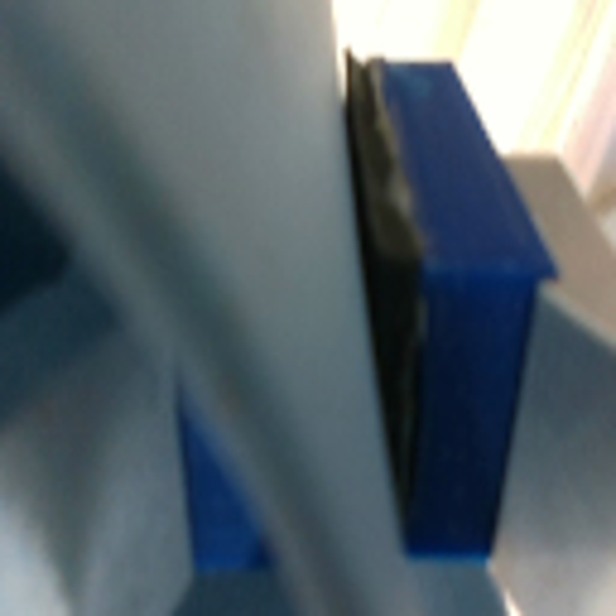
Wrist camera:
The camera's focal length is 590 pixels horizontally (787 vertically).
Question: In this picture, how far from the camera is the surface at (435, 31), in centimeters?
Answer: 44.9 cm

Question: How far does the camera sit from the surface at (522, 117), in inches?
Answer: 18.8 in

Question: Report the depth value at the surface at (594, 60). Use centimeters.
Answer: 47.0 cm

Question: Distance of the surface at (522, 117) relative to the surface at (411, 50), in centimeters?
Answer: 10.1 cm

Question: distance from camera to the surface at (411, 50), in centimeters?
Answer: 45.2 cm

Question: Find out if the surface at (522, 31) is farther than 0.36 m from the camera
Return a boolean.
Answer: True

